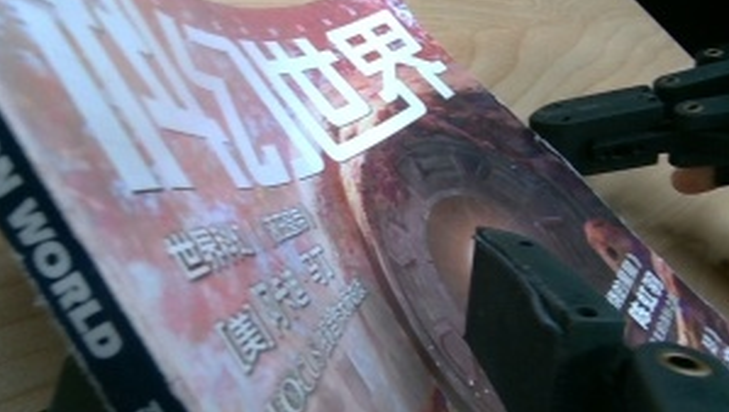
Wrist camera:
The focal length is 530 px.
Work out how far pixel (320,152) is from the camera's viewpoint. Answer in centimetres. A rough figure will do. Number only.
13
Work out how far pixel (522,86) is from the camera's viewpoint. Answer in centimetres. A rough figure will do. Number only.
24
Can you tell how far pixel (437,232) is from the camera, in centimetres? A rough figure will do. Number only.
14
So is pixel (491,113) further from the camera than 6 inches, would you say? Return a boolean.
True
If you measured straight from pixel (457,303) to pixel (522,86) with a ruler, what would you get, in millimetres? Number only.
145
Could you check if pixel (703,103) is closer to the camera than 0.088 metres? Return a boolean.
False
